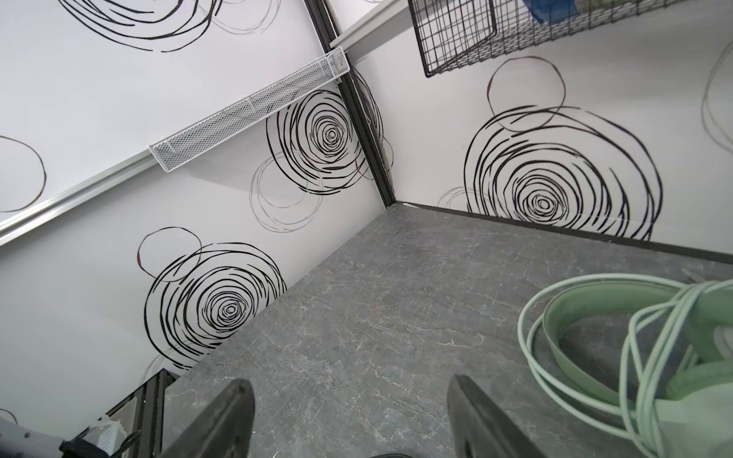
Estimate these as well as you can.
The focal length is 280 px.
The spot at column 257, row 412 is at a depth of 43cm.
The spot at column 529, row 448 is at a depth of 6cm.
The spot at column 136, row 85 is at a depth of 51cm.
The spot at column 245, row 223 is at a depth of 67cm.
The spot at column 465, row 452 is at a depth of 8cm.
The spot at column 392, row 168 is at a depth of 85cm.
